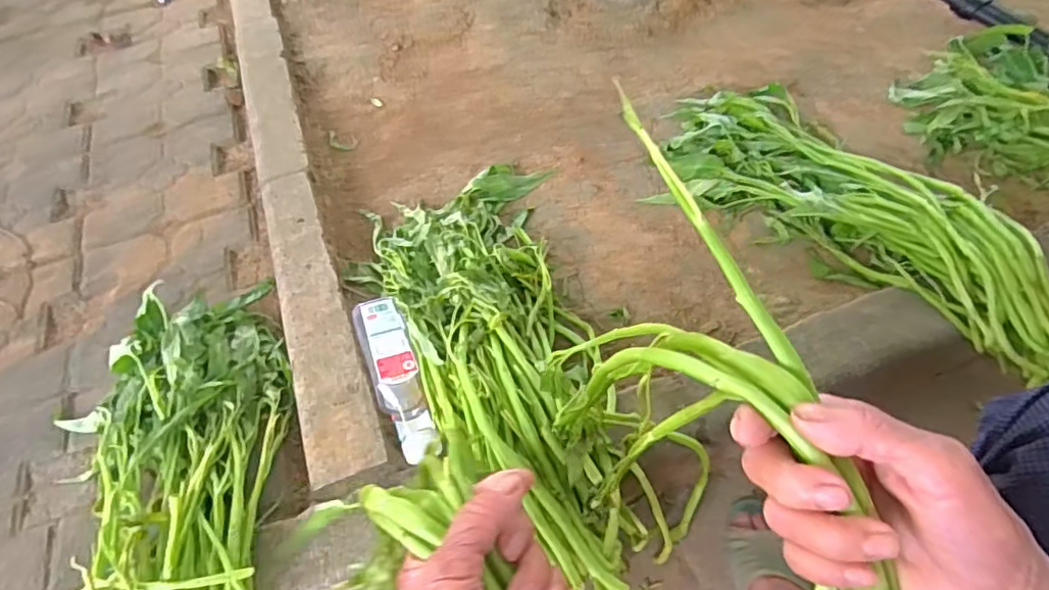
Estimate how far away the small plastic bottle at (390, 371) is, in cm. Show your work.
Edges: (370, 300), (418, 464)
Real size ≈ 19.3 cm
Size in the image = √((418 − 370)² + (464 − 300)²) = 171 px
Focal length ≈ 600 px
Depth = focal length × real size / size in the image = 600 × 19.3 / 171 = 67.7 cm
